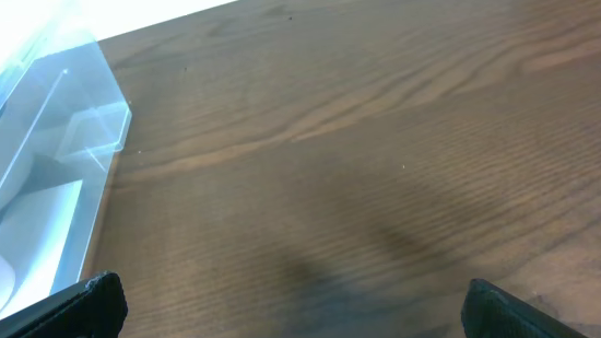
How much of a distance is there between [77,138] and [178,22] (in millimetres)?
324

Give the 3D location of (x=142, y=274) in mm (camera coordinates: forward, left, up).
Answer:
(246, 112, -74)

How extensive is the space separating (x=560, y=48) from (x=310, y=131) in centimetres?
25.0

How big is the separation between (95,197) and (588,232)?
36.2cm

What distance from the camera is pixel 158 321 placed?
0.220 m

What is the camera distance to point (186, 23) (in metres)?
0.517

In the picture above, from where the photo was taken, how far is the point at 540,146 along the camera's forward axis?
0.268 m

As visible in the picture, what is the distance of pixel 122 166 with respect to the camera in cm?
32.7

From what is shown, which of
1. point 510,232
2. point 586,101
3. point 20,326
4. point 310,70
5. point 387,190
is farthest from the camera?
point 310,70

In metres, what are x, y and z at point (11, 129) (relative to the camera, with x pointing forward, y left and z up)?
(0.194, 0.164, 0.022)

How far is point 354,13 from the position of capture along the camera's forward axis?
17.88 inches

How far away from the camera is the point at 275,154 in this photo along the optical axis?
0.305 metres

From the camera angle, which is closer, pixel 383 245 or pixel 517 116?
pixel 383 245

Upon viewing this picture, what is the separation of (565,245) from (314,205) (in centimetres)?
15.8

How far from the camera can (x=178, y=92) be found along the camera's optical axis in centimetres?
39.6

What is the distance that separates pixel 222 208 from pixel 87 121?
13.2cm

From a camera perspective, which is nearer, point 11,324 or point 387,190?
point 11,324

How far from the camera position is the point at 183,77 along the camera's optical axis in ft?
1.366

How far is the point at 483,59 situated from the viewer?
0.349 m

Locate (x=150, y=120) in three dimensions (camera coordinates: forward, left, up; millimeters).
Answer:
(368, 158, 51)

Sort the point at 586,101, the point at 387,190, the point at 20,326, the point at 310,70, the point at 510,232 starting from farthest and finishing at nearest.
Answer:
the point at 310,70 → the point at 586,101 → the point at 387,190 → the point at 510,232 → the point at 20,326

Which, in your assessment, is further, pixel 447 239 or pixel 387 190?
pixel 387 190

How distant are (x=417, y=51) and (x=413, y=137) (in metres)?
0.128
